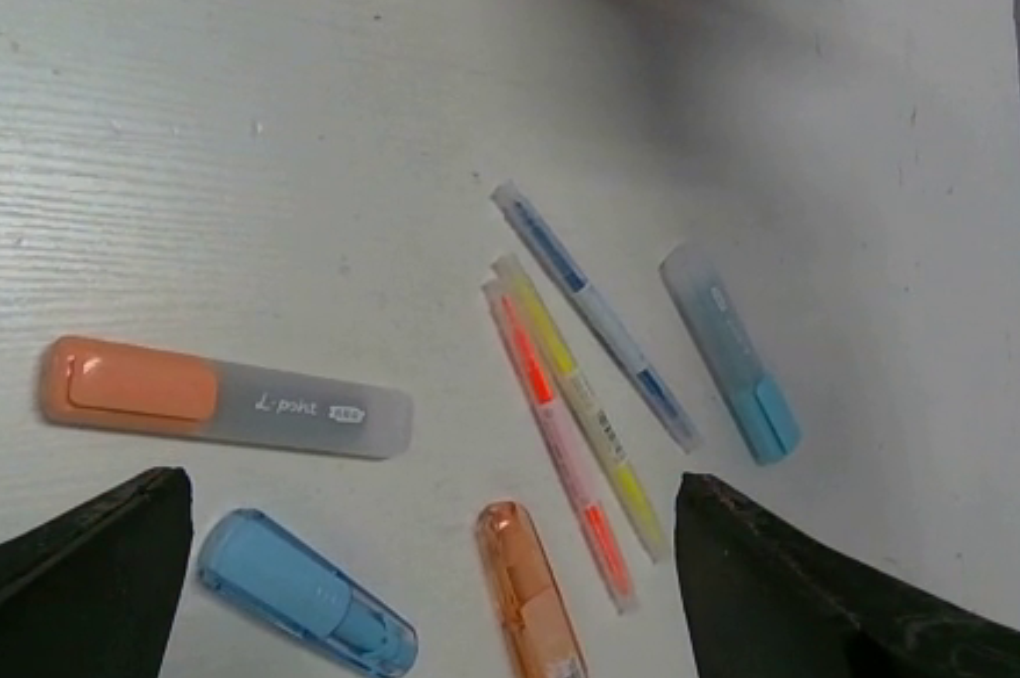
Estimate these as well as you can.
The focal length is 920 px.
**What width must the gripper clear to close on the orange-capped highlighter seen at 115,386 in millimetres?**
23 mm

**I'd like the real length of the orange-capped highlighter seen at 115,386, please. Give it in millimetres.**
117 mm

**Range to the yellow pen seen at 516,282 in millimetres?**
354 mm

